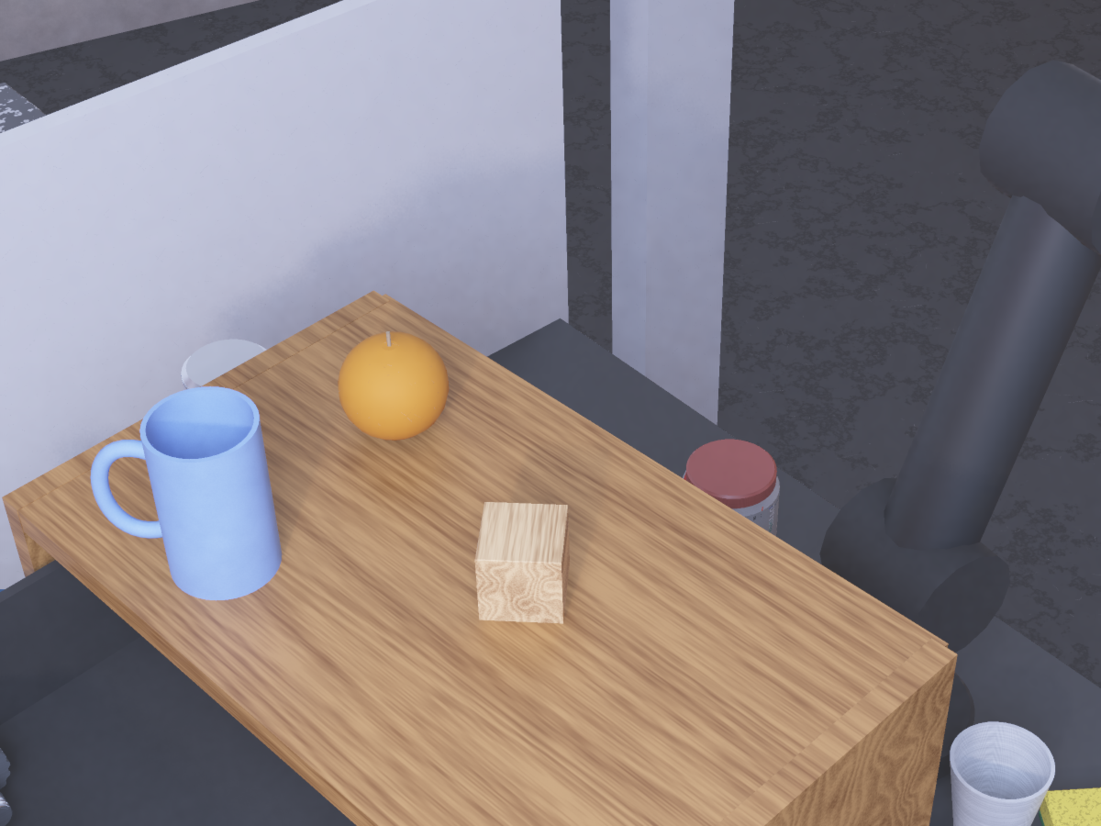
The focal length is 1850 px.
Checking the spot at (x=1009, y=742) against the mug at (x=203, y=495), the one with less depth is the mug at (x=203, y=495).
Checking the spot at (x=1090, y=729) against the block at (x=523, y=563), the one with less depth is the block at (x=523, y=563).
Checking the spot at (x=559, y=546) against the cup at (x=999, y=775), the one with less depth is the spot at (x=559, y=546).
